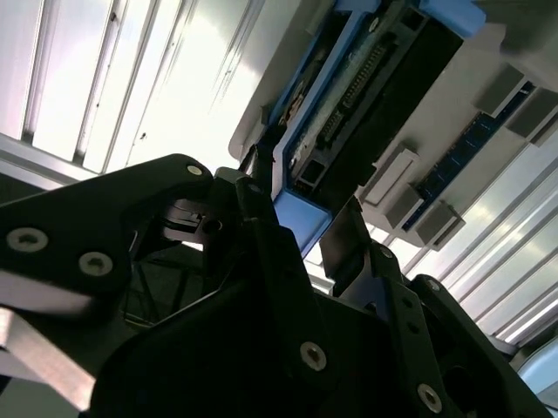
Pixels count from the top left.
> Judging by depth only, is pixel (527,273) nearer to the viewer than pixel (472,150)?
No
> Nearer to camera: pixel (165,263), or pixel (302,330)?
Pixel (302,330)
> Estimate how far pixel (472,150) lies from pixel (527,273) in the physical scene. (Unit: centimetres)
19.3 cm
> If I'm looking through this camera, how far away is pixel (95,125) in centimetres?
27.0 cm
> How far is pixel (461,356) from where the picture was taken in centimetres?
9.4 cm
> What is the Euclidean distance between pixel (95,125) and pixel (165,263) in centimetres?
113.6 cm
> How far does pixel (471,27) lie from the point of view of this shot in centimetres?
9.1 cm
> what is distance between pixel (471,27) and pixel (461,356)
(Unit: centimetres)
8.9 cm
